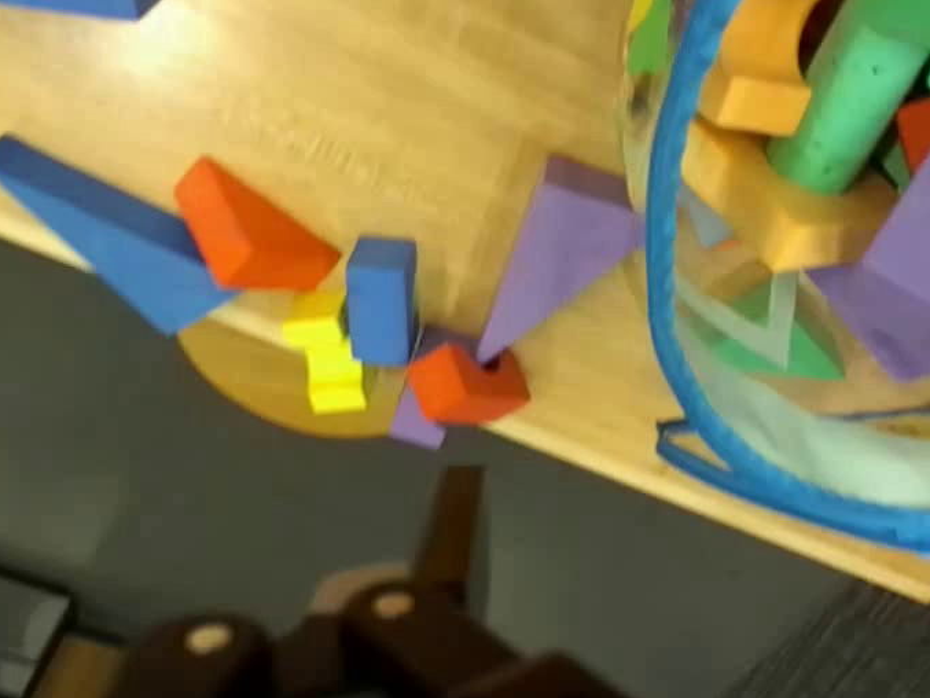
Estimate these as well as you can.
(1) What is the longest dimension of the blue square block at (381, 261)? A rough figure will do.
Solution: I make the blue square block at (381, 261) about 8 cm.
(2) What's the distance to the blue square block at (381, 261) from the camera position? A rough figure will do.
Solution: Somewhere near 60 cm.
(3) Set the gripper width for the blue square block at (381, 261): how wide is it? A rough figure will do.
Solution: 4 cm, roughly.
